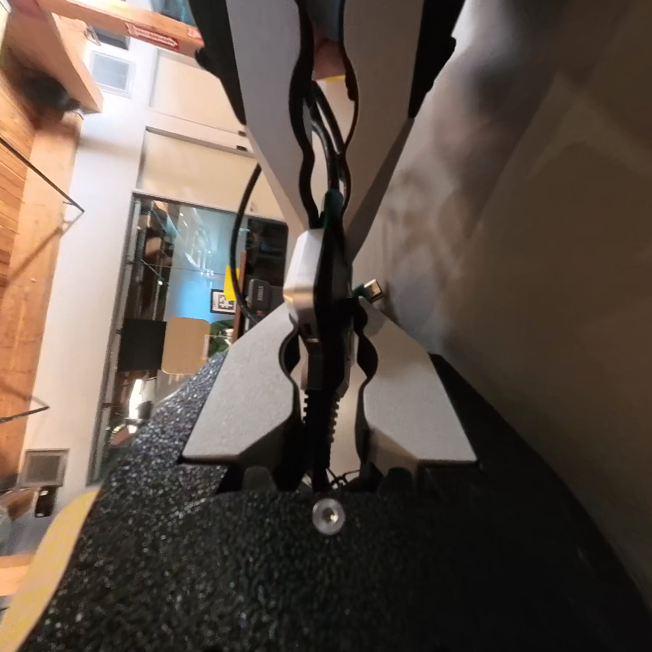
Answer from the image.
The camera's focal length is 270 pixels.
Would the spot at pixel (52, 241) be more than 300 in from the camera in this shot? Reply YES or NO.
NO.
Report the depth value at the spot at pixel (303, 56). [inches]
3.8 in.
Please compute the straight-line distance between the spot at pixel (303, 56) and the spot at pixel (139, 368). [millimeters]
1770 mm.
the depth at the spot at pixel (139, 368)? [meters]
1.505 m.
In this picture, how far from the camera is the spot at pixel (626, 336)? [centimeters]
6.6 cm.
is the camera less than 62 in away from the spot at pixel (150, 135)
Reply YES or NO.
NO.
